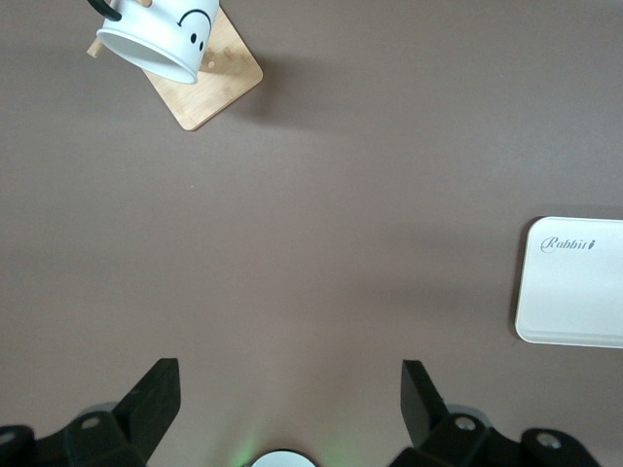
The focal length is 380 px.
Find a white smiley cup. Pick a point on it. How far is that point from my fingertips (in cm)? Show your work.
Where the fingertips would meet: at (290, 380), depth ~ 16.4 cm
White smiley cup: at (161, 36), depth ~ 33.7 cm
Ahead = object depth - fingertip depth = 33.7 - 16.4 = 17.3 cm
Right of the fingertips ~ -12.8 cm
Down from the fingertips ~ -24.4 cm
Total distance = sqrt(ahead**2 + right**2 + down**2) = sqrt(17.3**2 + (-12.8)**2 + (-24.4)**2) = 32.5 cm
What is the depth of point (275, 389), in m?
0.698
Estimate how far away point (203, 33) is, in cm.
37.3
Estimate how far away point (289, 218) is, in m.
0.646
